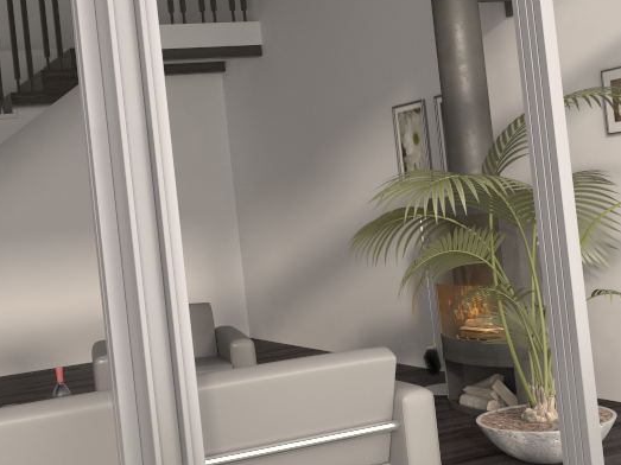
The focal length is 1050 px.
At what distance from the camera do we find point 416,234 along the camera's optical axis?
305 inches

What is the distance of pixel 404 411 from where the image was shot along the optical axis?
4081mm

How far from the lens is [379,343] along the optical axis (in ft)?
27.5

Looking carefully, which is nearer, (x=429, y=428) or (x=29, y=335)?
(x=429, y=428)

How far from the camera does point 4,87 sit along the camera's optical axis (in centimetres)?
952

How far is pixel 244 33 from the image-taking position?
9.57 metres

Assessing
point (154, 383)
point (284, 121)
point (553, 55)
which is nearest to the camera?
point (154, 383)

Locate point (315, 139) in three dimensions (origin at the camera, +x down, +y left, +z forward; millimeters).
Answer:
(-790, -36, 8934)

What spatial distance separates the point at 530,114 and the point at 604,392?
2.78 metres

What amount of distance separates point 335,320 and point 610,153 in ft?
11.6

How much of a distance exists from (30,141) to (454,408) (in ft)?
16.9

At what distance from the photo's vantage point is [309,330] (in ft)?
30.9

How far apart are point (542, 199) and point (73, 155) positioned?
6682 millimetres

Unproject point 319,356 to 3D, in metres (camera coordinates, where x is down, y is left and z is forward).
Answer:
(0.46, -0.03, 3.98)

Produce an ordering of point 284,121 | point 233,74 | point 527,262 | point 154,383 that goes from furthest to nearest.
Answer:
1. point 233,74
2. point 284,121
3. point 527,262
4. point 154,383

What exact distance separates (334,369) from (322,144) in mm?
5048

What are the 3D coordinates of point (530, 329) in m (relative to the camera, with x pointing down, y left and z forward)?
(0.44, -1.00, 4.99)

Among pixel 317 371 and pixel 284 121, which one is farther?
pixel 284 121

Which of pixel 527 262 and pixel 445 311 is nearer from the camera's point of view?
pixel 527 262

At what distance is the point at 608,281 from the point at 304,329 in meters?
3.88

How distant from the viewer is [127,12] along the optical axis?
3.11 metres

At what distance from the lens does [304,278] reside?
940 cm

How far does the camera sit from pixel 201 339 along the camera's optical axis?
22.1 feet
